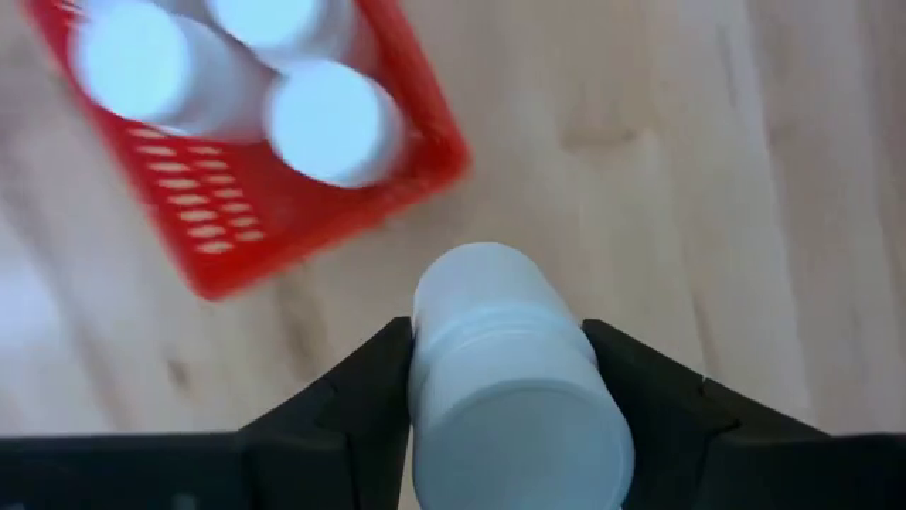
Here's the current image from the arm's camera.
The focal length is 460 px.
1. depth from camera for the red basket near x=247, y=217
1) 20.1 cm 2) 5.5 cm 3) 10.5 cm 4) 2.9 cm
1
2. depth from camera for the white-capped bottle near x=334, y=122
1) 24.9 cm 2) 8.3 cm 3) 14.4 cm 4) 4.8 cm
3
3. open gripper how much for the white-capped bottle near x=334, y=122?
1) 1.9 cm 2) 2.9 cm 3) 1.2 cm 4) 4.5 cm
4
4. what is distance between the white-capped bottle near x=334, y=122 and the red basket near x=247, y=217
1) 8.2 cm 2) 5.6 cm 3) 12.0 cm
1
